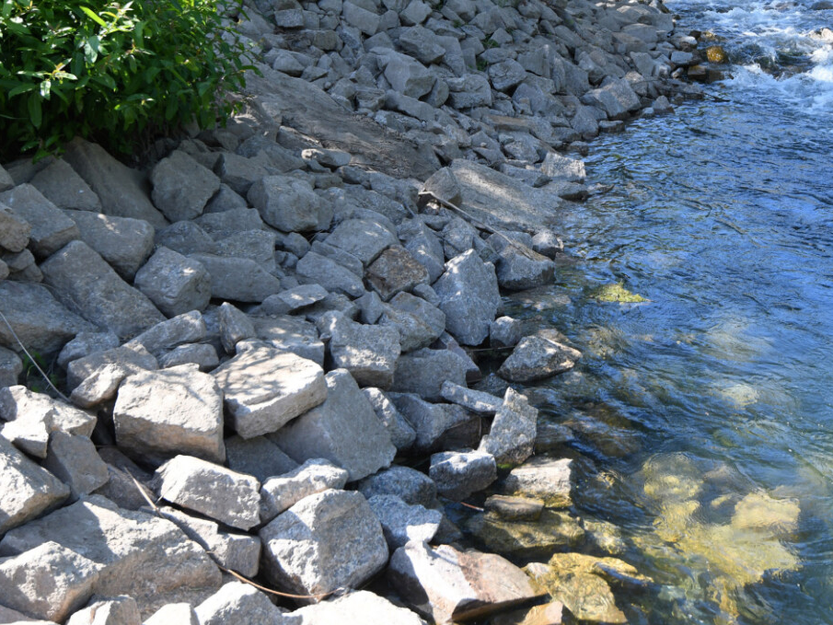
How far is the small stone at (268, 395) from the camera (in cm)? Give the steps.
Edges: (228, 422), (321, 366)
Physical size ≈ 34.5 cm
Size in the image = sqrt((321 - 228)^2 + (422 - 366)^2) = 109 px
Focal length ≈ 1110 px
Depth = focal length * physical size / size in the image = 1110 * 34.5 / 109 = 351.3 cm
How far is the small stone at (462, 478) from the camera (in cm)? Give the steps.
Edges: (426, 473), (497, 473)
Physical size ≈ 24.0 cm
Size in the image = 497 - 426 = 71 px
Depth = focal length * physical size / size in the image = 1110 * 24.0 / 71 = 375.2 cm
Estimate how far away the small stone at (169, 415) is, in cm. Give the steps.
Edges: (113, 415), (223, 415)
Physical size ≈ 32.6 cm
Size in the image = 223 - 113 = 110 px
Depth = focal length * physical size / size in the image = 1110 * 32.6 / 110 = 329.0 cm
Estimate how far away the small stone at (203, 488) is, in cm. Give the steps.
Edges: (157, 473), (260, 507)
Physical size ≈ 30.6 cm
Size in the image = sqrt((260 - 157)^2 + (507 - 473)^2) = 108 px
Depth = focal length * physical size / size in the image = 1110 * 30.6 / 108 = 314.5 cm
